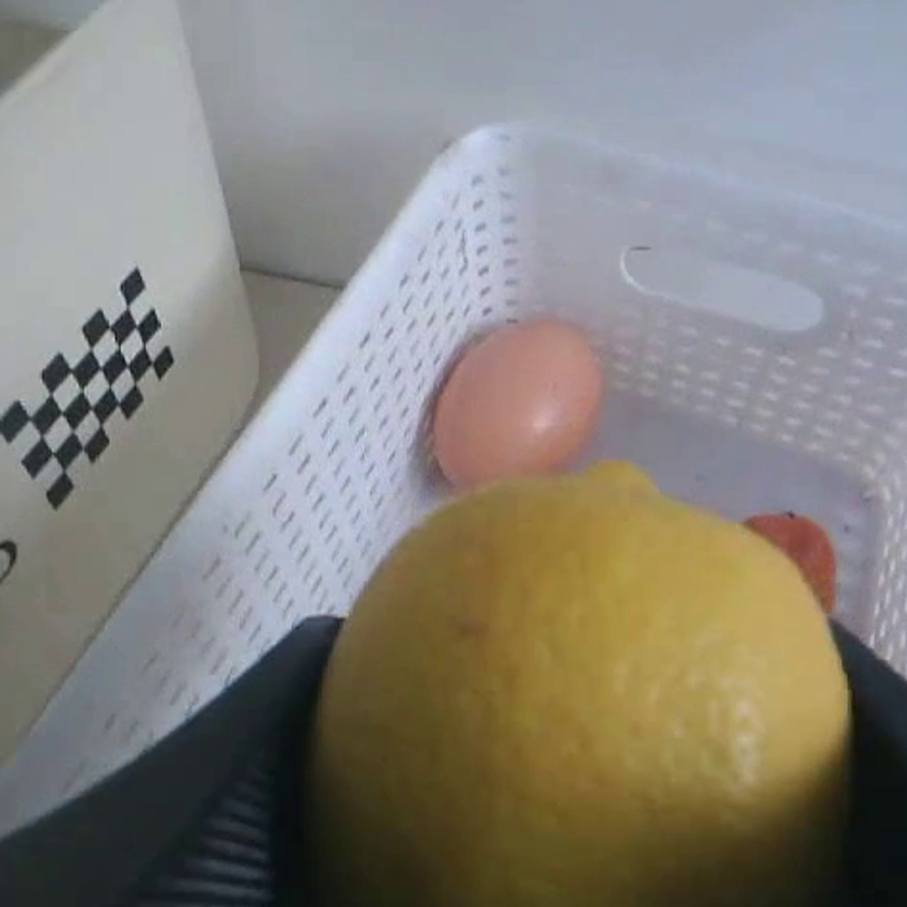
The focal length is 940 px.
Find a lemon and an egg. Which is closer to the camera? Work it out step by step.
Lemon: at (587, 652), depth ~ 8.2 cm
Egg: at (516, 397), depth ~ 25.2 cm
Comparison: 8.2 < 25.2
Closer: lemon
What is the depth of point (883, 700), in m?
0.094
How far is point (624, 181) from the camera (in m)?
0.236
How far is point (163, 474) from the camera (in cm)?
24.4
